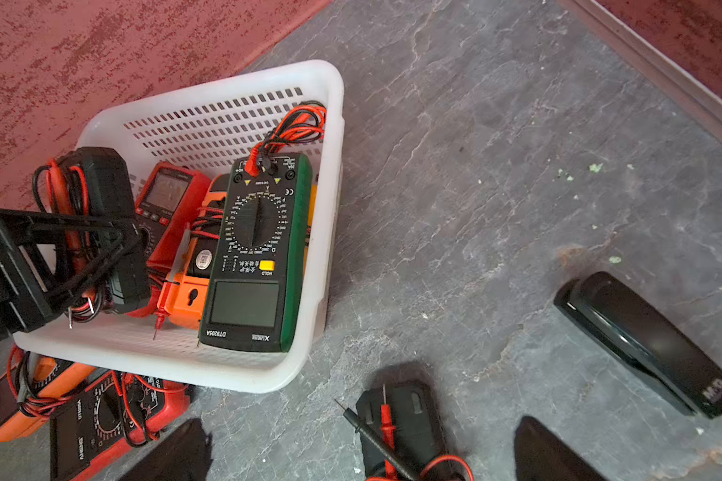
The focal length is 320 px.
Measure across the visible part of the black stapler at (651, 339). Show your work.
Physical size ≈ 4.4 cm
Endpoints: (628, 368), (668, 320)
Size in pixels = √((668 − 628)² + (368 − 320)²) = 62 px
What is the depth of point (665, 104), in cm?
27.6
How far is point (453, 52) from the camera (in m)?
0.36
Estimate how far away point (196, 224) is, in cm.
34.7
